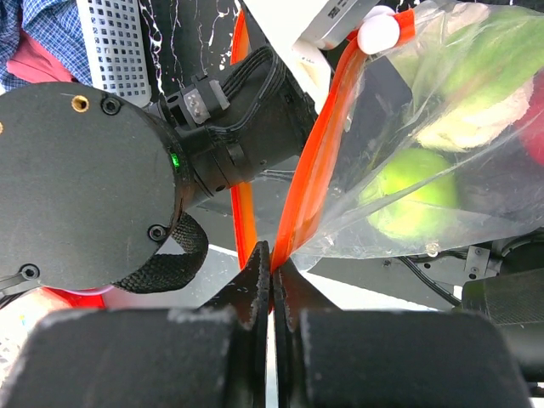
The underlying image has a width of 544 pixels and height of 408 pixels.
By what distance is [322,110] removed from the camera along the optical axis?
131 millimetres

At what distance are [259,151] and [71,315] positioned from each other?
5.42 inches

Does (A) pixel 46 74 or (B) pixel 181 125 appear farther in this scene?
(A) pixel 46 74

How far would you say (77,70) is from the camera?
1.360 ft

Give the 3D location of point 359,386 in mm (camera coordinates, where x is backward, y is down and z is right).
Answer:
(-29, 16, 7)

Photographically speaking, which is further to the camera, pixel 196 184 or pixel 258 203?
pixel 258 203

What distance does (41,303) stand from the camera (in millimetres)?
819

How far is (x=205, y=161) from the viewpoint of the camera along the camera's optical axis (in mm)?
158

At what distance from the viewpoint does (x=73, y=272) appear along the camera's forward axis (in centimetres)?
9.0

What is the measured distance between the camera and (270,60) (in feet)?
0.517

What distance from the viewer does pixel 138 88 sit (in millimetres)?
465

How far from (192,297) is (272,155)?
1.650 feet

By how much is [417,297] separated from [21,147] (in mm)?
369

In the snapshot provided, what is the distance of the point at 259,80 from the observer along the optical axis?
0.517 feet

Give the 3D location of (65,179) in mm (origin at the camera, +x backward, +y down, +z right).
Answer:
(-86, -7, -55)

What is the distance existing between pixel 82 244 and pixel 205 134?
3.07 inches

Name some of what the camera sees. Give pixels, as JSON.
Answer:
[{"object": "orange-red zip strip", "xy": [321, 144]}]

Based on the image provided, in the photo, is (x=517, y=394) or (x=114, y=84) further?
(x=114, y=84)
